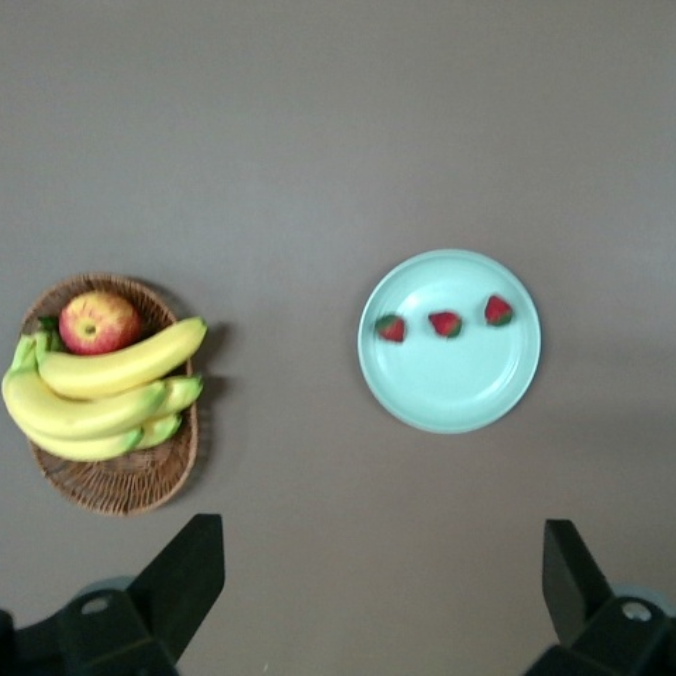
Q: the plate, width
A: about 20.1 cm
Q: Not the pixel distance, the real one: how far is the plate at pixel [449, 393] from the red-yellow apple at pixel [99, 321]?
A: about 38.2 cm
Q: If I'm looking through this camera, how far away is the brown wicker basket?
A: about 64.8 cm
